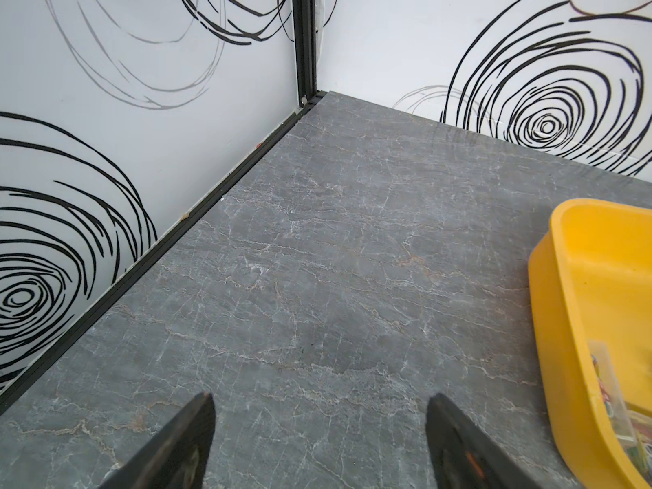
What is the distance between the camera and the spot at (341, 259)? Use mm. ~320 mm
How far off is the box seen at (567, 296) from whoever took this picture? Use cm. ~21.6 cm
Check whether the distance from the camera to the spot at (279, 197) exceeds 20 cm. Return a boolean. True
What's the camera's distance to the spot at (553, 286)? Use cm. ~23.9 cm
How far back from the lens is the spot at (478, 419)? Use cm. ~23.0 cm
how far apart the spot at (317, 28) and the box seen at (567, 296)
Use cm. ~56.0 cm
